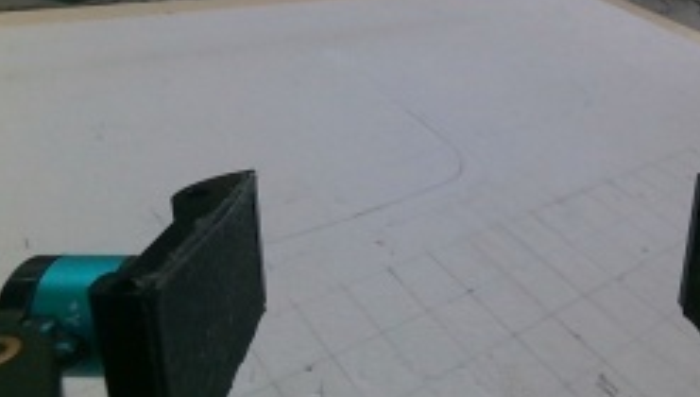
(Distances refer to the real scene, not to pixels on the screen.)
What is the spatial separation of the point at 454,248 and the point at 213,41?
21.6cm

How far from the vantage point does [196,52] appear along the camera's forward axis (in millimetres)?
365

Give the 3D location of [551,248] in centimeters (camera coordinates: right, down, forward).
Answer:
(8.4, 2.1, 25.0)

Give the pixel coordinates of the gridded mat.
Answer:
[381, 126]

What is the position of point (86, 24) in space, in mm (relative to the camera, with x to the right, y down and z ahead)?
(-155, -104, 378)

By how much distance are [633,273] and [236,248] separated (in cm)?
20.0

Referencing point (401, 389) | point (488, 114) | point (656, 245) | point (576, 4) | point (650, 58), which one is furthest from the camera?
point (576, 4)

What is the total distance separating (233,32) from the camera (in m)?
0.394

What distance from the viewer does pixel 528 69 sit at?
403 mm

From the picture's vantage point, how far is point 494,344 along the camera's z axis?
205mm

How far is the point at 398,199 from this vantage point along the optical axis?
0.872ft

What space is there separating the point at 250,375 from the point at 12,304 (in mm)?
115

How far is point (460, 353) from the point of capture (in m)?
0.201

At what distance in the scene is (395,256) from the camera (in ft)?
0.775

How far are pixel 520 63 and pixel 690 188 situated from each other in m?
0.151

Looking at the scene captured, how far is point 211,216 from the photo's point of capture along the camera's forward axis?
86 millimetres

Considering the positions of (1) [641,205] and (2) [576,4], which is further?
(2) [576,4]

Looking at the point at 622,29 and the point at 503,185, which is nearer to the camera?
the point at 503,185
